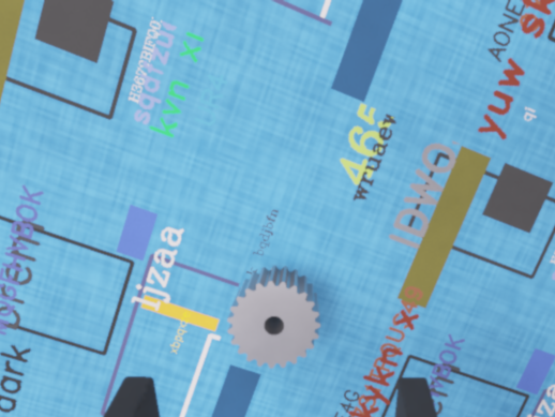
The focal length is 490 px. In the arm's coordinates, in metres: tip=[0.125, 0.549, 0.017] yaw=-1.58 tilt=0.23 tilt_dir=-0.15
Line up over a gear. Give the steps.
Gear: pixel (281, 303)
Spot straight below the gripper: (284, 336)
Offset right in the image ≈ -0.001 m
Offset up in the image ≈ 0.012 m
Image right, in the arm's axes = (cos(yaw), sin(yaw)) = (cos(-1.58), sin(-1.58)) = (-0.009, -1.000)
Image up, in the arm's axes = (-sin(yaw), cos(yaw)) = (1.000, -0.009)
Move = offset right * image right + offset up * image up = -0.001 * (-0.009, -1.000) + 0.012 * (1.000, -0.009) = (0.012, 0.001) m
New position = tip + move = (0.125, 0.549) + (0.012, 0.001) = (0.137, 0.550) m
Length of the move = sqrt(0.012^2 + 0.001^2) = 0.012 m
Lined up already (within 0.02 m)? 0.012 < 0.02, so yes
